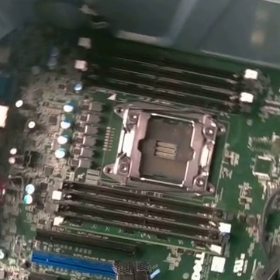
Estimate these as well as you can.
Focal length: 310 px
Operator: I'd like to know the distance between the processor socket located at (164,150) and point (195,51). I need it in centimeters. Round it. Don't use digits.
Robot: nine centimetres
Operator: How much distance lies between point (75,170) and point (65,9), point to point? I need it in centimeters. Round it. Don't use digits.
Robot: thirteen centimetres
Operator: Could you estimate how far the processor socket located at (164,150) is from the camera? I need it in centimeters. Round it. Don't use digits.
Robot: twenty-eight centimetres
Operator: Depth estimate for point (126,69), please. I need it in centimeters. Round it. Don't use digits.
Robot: twenty-eight centimetres
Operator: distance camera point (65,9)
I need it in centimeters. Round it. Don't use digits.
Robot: twenty-four centimetres
